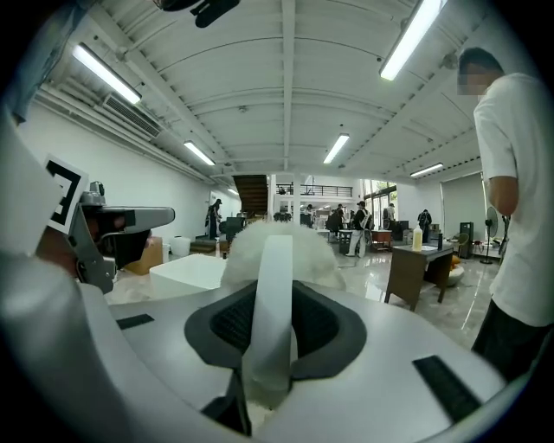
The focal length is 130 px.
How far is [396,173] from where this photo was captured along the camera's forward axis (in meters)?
3.55

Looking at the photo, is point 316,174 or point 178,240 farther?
point 316,174

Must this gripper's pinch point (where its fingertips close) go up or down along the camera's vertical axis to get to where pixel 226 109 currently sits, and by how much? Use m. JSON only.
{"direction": "up", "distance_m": 1.842}

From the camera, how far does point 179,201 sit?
11.533ft

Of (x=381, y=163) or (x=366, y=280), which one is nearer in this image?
(x=366, y=280)

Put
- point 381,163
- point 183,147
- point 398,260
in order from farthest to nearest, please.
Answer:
point 381,163 > point 183,147 > point 398,260

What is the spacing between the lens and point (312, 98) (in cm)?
151.5

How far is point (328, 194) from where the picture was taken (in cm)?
545.9

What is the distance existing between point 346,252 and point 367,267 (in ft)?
4.37

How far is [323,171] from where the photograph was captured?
4.00 m

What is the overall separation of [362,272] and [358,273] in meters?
0.14

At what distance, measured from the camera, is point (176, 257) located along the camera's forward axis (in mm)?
2850

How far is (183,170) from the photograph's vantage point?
10.960ft

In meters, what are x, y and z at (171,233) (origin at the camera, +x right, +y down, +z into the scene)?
(-3.184, 0.491, 3.217)

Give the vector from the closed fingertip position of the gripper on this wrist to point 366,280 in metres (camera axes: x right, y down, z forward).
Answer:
(1.546, 1.083, 1.819)

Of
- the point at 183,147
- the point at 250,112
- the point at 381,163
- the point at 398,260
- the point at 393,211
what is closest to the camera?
the point at 398,260

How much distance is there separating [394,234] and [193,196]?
25.348 feet

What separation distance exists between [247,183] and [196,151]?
8.400ft

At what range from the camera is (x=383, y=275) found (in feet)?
6.63

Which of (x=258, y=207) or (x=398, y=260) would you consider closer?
(x=398, y=260)

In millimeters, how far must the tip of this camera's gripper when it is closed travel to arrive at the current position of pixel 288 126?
2563

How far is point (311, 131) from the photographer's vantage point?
2328mm

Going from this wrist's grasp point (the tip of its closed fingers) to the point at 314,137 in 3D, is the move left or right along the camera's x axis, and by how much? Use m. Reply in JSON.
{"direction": "right", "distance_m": 0.764}

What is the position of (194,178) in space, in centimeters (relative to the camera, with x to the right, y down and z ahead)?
(-305.3, -136.4, 411.7)

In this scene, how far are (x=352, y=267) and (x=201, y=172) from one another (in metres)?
5.47

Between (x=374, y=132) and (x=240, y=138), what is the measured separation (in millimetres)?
2882

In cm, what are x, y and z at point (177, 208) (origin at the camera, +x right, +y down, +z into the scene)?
(-314.8, -23.6, 341.9)
